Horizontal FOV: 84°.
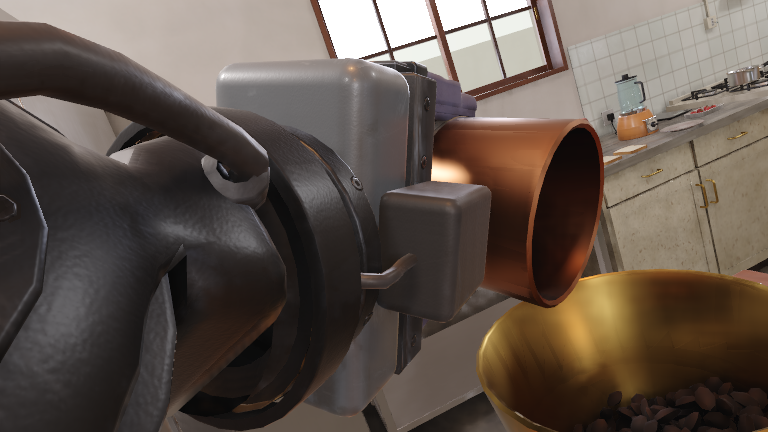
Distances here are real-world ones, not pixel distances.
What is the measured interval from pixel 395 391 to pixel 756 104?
216.4 centimetres

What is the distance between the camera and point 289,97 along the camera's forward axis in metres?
0.105

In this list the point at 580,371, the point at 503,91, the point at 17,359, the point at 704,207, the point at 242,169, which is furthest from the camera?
the point at 503,91

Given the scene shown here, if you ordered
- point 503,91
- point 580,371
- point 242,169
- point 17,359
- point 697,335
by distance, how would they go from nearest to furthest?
point 17,359, point 242,169, point 697,335, point 580,371, point 503,91

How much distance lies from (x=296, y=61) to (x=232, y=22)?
7.032 ft

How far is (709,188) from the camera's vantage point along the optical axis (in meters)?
2.021

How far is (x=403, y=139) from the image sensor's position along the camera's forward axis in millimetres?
117

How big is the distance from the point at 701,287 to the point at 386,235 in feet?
0.551

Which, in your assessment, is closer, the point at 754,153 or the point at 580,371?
the point at 580,371

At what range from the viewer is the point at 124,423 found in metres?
0.041

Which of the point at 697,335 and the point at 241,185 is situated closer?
the point at 241,185

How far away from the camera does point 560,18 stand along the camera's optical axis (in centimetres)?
241.8

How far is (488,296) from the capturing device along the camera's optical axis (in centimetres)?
244.5

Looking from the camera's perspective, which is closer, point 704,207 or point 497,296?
point 704,207

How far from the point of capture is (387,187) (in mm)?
112

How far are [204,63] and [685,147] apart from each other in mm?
2230

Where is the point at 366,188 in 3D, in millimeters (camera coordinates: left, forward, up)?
(4, 104, 7)

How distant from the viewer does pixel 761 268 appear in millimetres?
2246

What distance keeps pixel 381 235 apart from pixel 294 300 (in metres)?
0.037

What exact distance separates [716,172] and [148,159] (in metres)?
2.555

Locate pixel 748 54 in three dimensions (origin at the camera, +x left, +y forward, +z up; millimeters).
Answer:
(-2392, 2815, 1060)

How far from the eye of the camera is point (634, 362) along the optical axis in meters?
0.219

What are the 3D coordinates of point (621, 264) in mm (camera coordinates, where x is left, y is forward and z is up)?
(-1070, 1931, -218)
